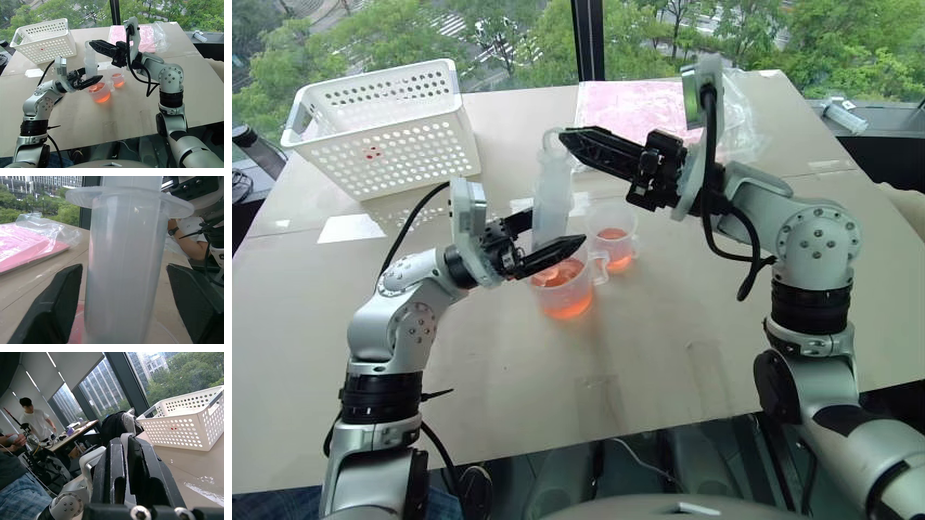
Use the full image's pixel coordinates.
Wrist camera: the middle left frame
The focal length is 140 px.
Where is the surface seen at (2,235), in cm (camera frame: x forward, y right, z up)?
(36.1, -29.6, 6.6)

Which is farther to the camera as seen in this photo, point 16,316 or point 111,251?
point 16,316

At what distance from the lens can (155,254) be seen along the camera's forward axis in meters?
0.074

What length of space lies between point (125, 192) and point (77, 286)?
0.060 m

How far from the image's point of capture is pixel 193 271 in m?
0.074

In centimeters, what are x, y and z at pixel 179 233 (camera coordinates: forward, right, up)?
(82.0, 39.6, 15.9)

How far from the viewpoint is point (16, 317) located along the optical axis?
0.188 metres

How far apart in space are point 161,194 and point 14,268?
12.36 inches

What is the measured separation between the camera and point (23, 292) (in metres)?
0.234

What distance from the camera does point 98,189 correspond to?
68 mm

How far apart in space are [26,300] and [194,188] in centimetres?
26.8

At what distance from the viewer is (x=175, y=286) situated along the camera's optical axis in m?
0.089

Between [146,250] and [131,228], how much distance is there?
1.4 centimetres

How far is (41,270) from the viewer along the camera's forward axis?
0.303 m

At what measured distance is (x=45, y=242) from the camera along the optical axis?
15.08 inches

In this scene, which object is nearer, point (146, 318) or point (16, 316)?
point (146, 318)

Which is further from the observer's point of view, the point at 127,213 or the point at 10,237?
the point at 10,237
